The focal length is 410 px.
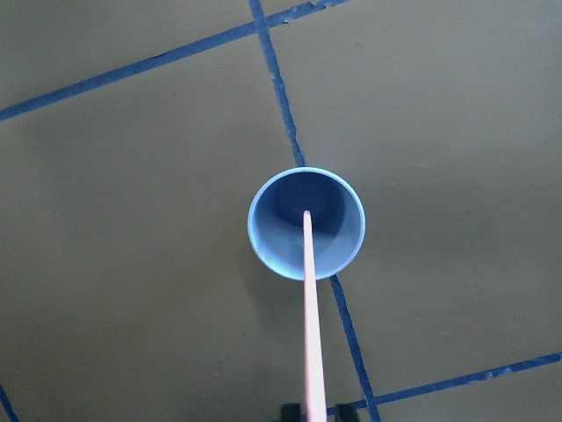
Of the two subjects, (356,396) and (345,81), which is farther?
(356,396)

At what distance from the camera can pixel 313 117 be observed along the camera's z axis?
0.375 metres

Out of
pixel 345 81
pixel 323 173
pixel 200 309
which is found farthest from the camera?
pixel 200 309

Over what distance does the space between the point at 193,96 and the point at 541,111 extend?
0.316 meters

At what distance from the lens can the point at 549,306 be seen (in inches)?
15.89

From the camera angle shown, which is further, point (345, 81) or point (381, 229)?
point (381, 229)

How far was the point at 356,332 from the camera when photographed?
41.9 centimetres

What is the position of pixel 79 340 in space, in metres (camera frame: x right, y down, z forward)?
(-0.218, 0.141, 0.435)

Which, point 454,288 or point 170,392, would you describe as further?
point 170,392

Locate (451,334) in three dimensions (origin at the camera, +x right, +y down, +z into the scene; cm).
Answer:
(17.3, 12.7, 41.5)

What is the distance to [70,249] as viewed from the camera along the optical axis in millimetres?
414

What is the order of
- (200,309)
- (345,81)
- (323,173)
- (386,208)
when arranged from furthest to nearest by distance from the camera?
(200,309) > (386,208) > (345,81) > (323,173)

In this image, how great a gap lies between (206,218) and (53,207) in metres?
0.155

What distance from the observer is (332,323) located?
1.373 ft

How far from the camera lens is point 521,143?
1.219 ft

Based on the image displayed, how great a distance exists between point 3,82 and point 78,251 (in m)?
0.175

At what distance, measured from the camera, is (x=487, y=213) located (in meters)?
0.387

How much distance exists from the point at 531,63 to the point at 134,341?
0.469 m

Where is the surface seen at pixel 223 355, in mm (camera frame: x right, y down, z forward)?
(-62, 155, 432)

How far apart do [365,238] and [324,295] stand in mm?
72

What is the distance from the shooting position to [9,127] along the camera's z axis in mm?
390

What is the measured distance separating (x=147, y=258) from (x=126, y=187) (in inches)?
2.91

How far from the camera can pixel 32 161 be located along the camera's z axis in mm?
396
